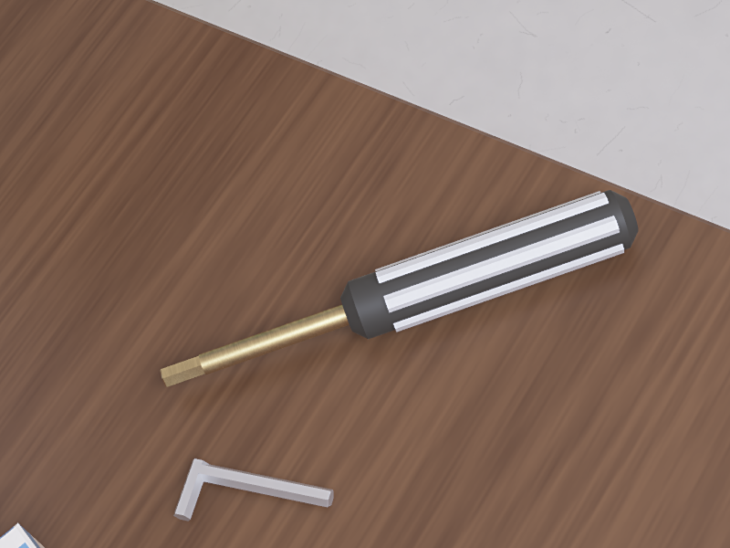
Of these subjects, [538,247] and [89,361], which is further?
[89,361]

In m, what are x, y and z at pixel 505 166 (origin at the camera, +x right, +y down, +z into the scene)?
(0.035, -0.027, 0.398)

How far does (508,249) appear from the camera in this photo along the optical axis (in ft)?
1.210

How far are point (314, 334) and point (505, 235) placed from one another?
0.051 m

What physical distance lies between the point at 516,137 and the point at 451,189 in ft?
2.436

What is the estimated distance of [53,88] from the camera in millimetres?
440

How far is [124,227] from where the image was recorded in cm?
41.2

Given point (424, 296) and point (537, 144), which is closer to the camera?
point (424, 296)

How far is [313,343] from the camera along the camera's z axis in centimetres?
38.4

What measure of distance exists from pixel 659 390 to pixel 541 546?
1.80 inches

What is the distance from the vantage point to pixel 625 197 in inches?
14.70

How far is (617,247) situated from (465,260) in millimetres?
36

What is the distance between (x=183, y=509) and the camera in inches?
14.37

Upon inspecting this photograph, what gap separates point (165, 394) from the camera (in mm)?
385

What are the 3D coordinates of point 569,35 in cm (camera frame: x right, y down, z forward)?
(15.1, -17.6, 116.6)

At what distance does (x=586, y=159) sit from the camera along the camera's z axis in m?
1.111

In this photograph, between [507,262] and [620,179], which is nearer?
[507,262]
